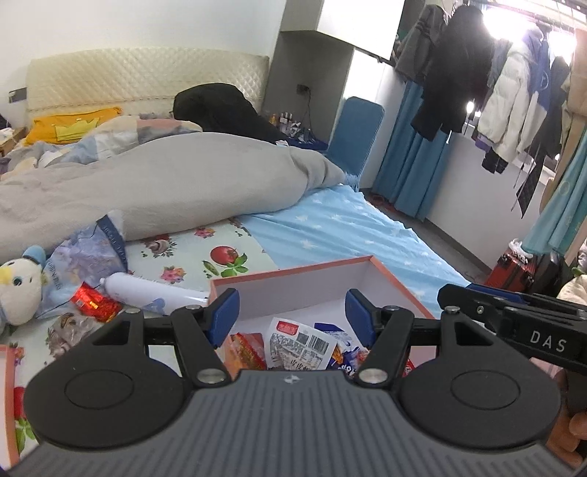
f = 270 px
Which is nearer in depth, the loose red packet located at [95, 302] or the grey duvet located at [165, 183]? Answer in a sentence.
The loose red packet is nearer.
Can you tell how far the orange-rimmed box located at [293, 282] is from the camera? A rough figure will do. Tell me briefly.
Close to 498mm.
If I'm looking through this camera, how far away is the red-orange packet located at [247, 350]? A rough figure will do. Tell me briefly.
Maybe 388mm.
